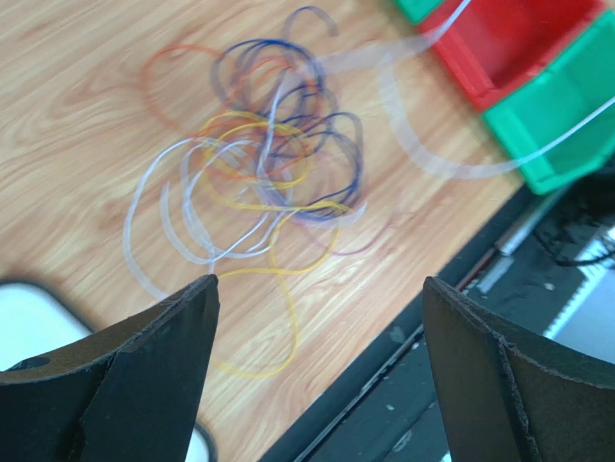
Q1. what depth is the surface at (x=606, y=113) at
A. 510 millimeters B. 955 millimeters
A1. A

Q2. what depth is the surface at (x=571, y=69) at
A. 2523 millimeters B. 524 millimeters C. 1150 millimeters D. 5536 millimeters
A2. B

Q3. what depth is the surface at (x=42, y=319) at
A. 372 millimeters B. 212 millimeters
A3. A

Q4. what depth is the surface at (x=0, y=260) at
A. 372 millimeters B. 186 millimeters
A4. A

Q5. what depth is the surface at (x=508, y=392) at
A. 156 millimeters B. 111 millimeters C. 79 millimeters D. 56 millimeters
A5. C

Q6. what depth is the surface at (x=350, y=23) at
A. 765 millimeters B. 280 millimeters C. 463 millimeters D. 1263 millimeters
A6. C

